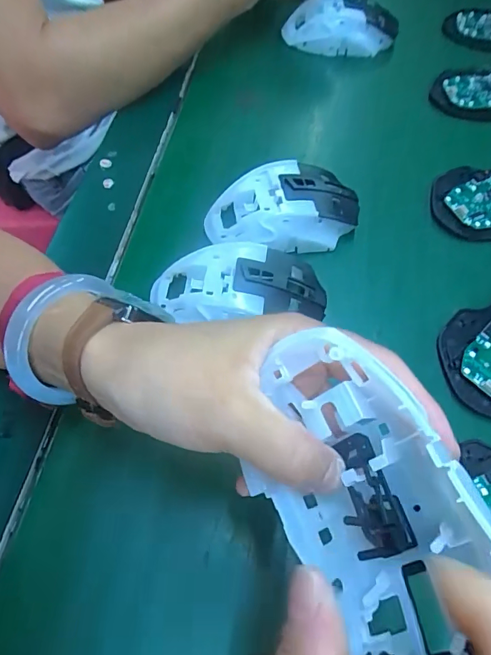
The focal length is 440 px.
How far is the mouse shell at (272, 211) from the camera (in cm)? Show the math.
Endpoints: (212, 206), (357, 224)
Actual size ≈ 10.9 cm
Size in pixels = √((357 - 212)² + (224 - 206)²) = 146 px
Distance from the camera = focal length × actual size / size in pixels = 440 × 10.9 / 146 = 32.8 cm
